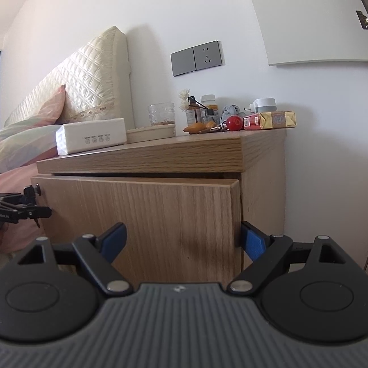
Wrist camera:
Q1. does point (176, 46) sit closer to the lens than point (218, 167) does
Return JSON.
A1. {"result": false}

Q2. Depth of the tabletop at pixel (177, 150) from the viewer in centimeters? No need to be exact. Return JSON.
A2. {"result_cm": 14}

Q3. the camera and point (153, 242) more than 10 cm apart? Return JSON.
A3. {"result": true}

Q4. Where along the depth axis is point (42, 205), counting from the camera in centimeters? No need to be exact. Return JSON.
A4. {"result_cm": 32}

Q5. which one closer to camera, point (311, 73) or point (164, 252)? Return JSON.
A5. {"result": "point (164, 252)"}

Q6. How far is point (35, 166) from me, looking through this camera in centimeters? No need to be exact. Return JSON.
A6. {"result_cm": 47}

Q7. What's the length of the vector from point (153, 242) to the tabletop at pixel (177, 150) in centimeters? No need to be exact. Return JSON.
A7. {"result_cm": 7}

